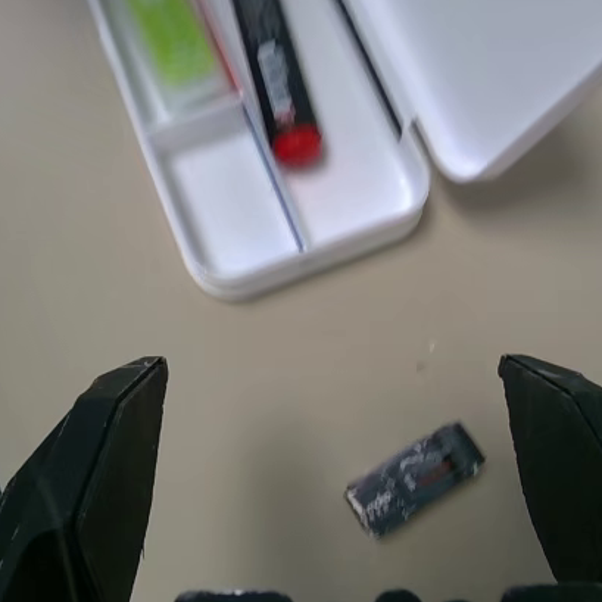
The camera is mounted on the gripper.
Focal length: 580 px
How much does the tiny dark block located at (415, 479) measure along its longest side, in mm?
44 mm

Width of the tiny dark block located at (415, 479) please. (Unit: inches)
0.7 in

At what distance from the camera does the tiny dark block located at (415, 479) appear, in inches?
7.0 in

